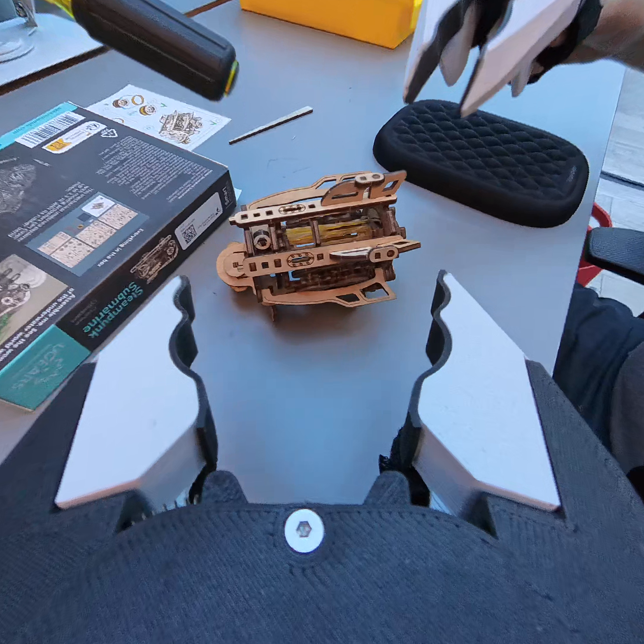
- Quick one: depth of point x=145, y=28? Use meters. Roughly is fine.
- 0.11 m from the camera.
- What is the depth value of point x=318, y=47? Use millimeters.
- The camera is 425 mm from point x=318, y=47.
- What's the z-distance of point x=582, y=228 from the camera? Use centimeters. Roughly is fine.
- Approximately 27 cm.
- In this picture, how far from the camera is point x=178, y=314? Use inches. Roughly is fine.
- Roughly 4 in from the viewpoint.
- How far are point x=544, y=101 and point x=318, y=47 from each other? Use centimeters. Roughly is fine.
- ~29 cm
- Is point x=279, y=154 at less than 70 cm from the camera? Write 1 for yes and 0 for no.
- 1
